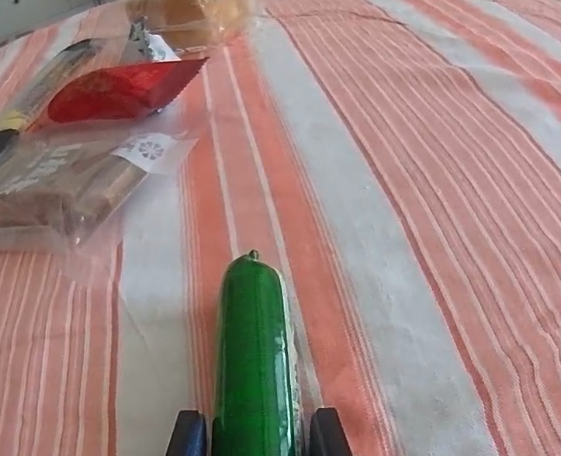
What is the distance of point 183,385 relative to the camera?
0.456 feet

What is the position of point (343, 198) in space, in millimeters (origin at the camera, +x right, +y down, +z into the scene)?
(25, -12, 190)

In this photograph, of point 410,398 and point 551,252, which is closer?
point 410,398

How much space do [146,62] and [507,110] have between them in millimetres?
189

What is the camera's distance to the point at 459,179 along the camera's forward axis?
189mm

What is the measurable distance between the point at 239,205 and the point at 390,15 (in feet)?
0.76

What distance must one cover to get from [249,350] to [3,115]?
27.9 cm

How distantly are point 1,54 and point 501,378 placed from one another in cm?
59.7

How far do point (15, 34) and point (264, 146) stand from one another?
9.546 ft

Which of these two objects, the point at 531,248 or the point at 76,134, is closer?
the point at 531,248

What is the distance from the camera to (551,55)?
0.27 m

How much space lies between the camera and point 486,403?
0.12 metres

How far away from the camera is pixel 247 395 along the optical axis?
0.11 metres

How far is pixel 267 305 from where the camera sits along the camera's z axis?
0.13 meters

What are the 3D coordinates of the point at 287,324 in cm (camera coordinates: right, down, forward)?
(0.2, 2.7, 13.0)

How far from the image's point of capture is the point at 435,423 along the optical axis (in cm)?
11.9

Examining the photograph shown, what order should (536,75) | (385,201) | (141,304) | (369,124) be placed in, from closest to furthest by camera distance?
(141,304), (385,201), (369,124), (536,75)

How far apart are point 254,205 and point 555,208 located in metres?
0.12

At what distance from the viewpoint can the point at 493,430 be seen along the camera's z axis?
11.4cm

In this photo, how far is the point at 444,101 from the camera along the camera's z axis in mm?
236

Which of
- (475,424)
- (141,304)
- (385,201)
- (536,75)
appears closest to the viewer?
(475,424)

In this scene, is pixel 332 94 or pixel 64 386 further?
pixel 332 94

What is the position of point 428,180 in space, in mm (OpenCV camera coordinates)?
(61, -21, 190)
